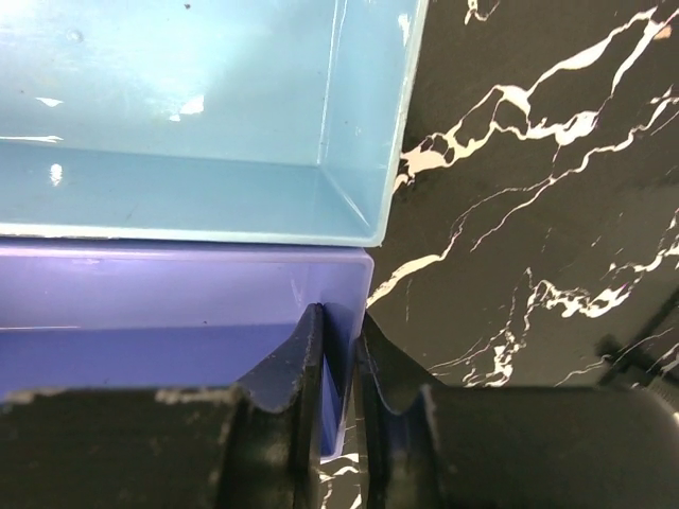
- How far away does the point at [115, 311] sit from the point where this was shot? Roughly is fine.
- 16 cm
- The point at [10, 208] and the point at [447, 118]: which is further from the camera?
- the point at [447, 118]
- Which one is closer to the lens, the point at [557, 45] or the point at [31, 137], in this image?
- the point at [31, 137]
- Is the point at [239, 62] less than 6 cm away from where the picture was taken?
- nope
